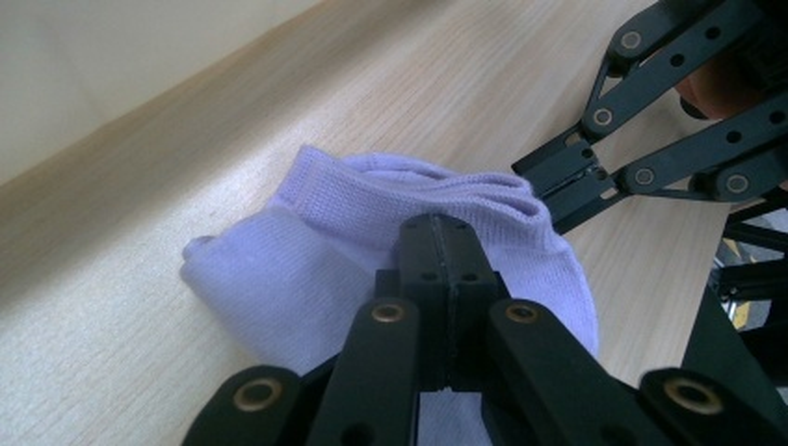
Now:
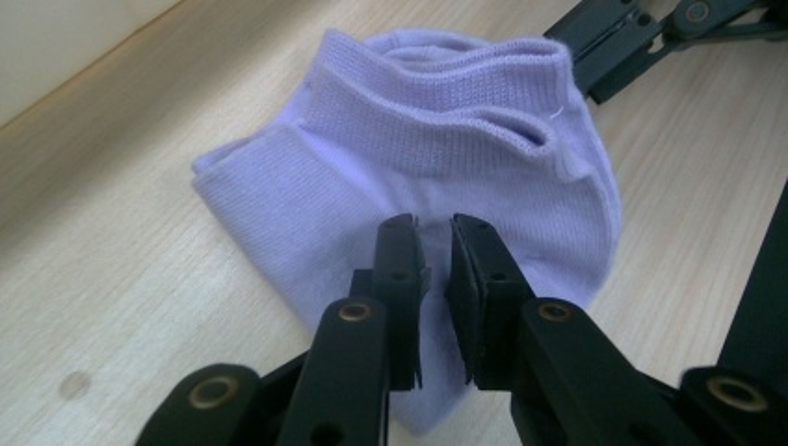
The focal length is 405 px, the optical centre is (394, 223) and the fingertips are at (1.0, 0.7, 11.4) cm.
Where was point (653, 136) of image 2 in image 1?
[598, 252]
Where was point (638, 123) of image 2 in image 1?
[585, 241]
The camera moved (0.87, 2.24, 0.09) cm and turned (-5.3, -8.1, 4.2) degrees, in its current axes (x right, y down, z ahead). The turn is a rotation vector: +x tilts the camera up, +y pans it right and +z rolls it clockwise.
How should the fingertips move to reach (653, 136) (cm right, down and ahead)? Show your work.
Same point in image 1: (598, 252)
Lens distortion: small
Without the rotation = (598, 252) rotated by (5.3, 8.1, -4.2) degrees = (676, 197)
Disparity in y = 197 - 136 = 61 px
Pixels from centre = 197 - 223 = -26 px
Depth = (focal length × move down - pixels from centre × move ahead) / disparity = (405 × 2.24 - (-26) × 0.09) / 61 = (907.2 - (-2.34)) / 61 = 909.54 / 61 = 14.9 cm
Right of the camera = (x - centre x) × depth / focal length = (653 - 394) × 14.9 / 405 = 9.5 cm
Down from the camera = (y - centre y) × depth / focal length = (136 - 223) × 14.9 / 405 = -3.2 cm
From the fingertips = (right, down, depth) - fingertips = (9.5, -3.2, 14.9) - (1.0, 0.7, 11.4) = (8.5, -3.9, 3.5) cm
Would closing now pinch that exact spot? no
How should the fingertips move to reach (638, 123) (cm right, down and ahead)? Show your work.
Same point in image 1: (585, 241)
Lens distortion: small
Without the rotation = (585, 241) rotated by (5.3, 8.1, -4.2) degrees = (660, 186)
Disparity in y = 186 - 123 = 63 px
Pixels from centre = 186 - 223 = -37 px
Depth = (focal length × move down - pixels from centre × move ahead) / disparity = (405 × 2.24 - (-37) × 0.09) / 63 = (907.2 - (-3.33)) / 63 = 910.53 / 63 = 14.5 cm
Right of the camera = (x - centre x) × depth / focal length = (638 - 394) × 14.5 / 405 = 8.7 cm
Down from the camera = (y - centre y) × depth / focal length = (123 - 223) × 14.5 / 405 = -3.6 cm
From the fingertips = (right, down, depth) - fingertips = (8.7, -3.6, 14.5) - (1.0, 0.7, 11.4) = (7.7, -4.3, 3.1) cm
Would closing now pinch that exact spot? no
